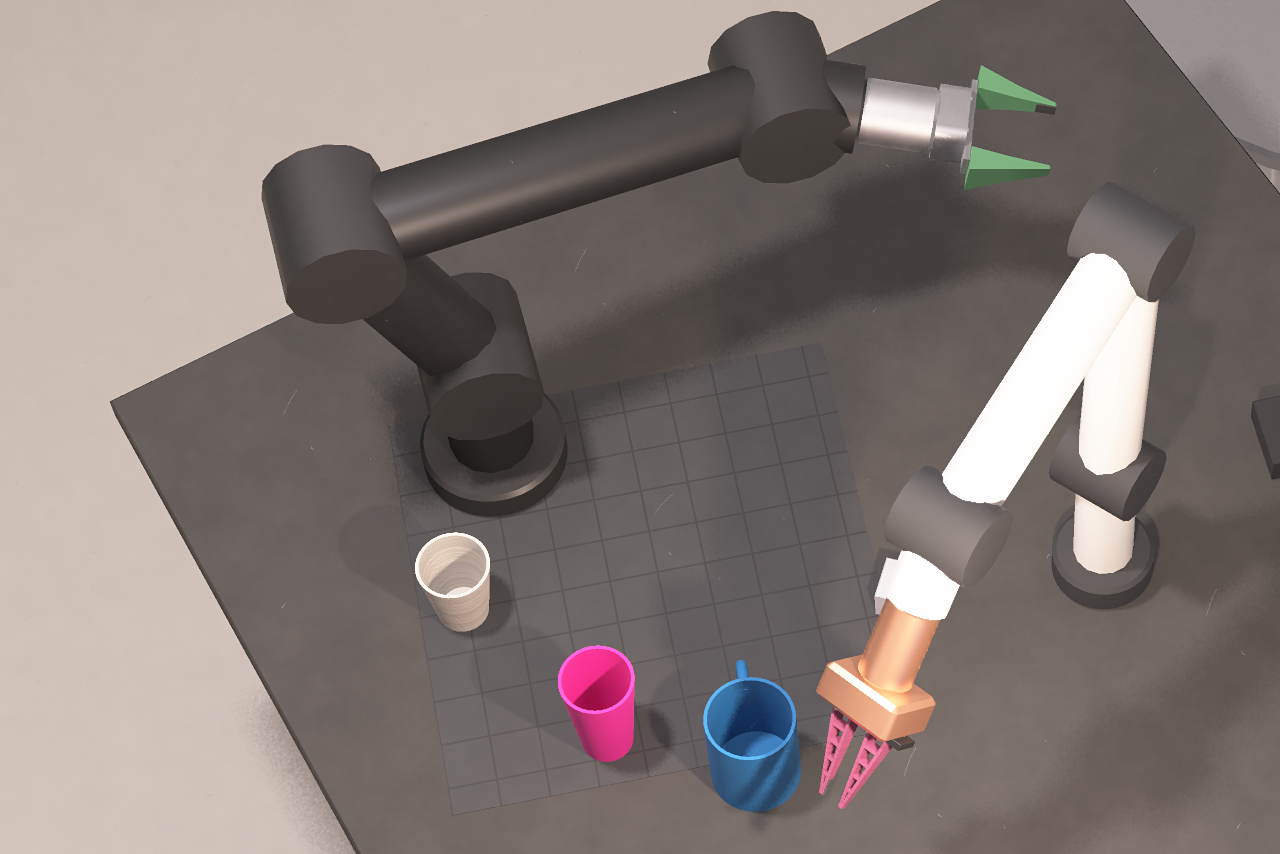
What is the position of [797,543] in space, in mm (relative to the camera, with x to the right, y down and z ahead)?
(144, 106, 3336)

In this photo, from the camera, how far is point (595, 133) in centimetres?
311.1

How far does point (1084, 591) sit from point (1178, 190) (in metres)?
0.470

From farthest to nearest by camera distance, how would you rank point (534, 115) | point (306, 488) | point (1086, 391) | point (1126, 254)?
point (534, 115)
point (306, 488)
point (1086, 391)
point (1126, 254)

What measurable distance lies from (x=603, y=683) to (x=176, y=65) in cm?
187.8

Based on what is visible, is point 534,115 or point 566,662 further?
point 534,115

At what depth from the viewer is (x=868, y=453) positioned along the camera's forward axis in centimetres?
338.2

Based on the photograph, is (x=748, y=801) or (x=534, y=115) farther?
(x=534, y=115)

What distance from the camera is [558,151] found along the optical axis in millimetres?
3097

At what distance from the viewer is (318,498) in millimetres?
3404

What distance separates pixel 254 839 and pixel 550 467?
1.047 m

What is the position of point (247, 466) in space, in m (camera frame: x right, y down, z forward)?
(-0.369, 0.037, 3.429)

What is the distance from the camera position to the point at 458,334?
3.176 m

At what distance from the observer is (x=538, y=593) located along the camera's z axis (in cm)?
333.1

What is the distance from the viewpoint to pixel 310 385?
347.1 cm

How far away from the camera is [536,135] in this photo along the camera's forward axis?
10.181ft

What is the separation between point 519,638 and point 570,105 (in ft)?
5.182
